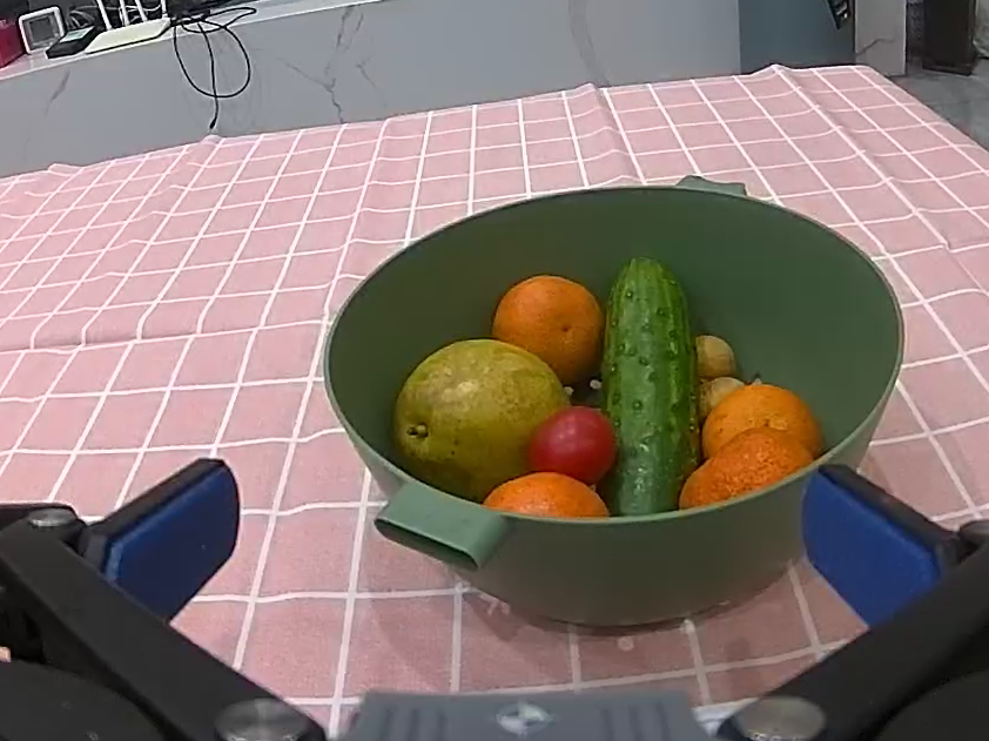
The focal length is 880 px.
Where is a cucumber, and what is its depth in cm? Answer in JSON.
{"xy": [651, 383], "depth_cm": 30.2}
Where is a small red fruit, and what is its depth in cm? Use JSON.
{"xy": [572, 442], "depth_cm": 27.1}
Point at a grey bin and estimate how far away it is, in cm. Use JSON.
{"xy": [787, 22], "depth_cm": 163.5}
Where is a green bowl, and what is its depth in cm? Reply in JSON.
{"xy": [807, 314], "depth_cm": 31.2}
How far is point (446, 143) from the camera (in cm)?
60.7
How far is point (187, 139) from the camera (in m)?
1.876
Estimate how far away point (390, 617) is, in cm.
24.2
